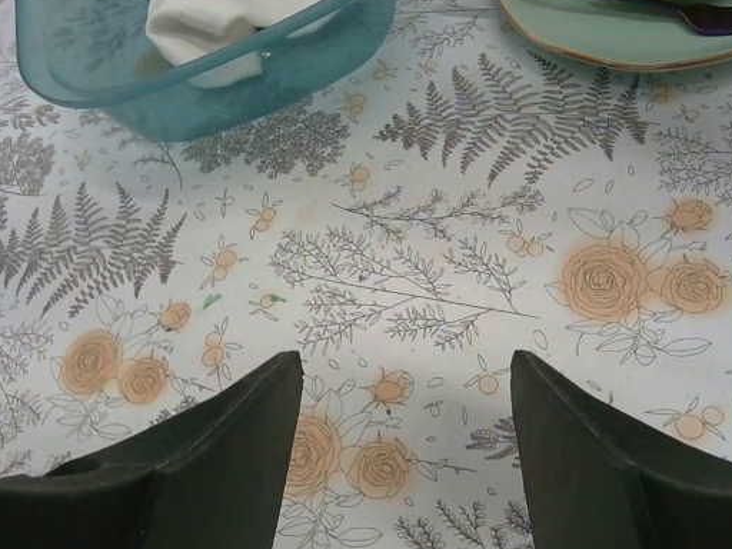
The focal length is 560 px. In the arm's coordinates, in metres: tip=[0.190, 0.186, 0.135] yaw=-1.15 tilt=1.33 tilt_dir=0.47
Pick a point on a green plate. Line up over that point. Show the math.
Green plate: pixel (626, 36)
Going straight down, the gripper lands at: (470, 450)
Gap right in the picture ≈ 0.104 m
Gap up in the picture ≈ 0.226 m
Picture right, in the arm's axes = (cos(yaw), sin(yaw)) = (cos(-1.15), sin(-1.15)) = (0.408, -0.913)
Picture up, in the arm's axes = (-sin(yaw), cos(yaw)) = (0.913, 0.408)
Move = gap right × picture right + gap up × picture up = 0.104 × (0.408, -0.913) + 0.226 × (0.913, 0.408) = (0.249, -0.003) m
Target = tip + move = (0.190, 0.186) + (0.249, -0.003) = (0.439, 0.183) m
Length of the move = √(0.249² + (-0.003)²) = 0.249 m
Already lined up (within 0.02 m)? 0.249 ≥ 0.02, so no
